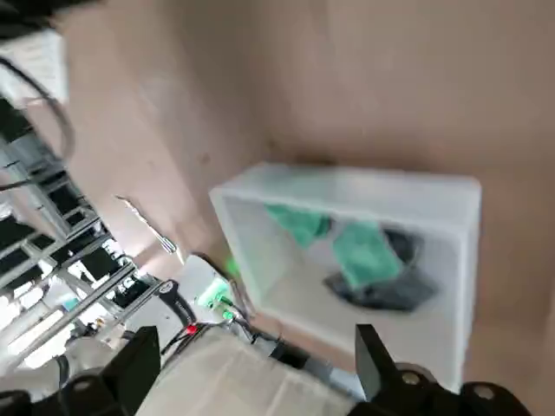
> Is the small soft green cloth at 367,259 still farther away than 40 cm along the line the tool tip is pointing?
[A] No
[B] Yes
A
> What left-right shift would put the TCP in line with the small soft green cloth at 367,259?
[A] 11.9 cm to the left
[B] 11.9 cm to the right
B
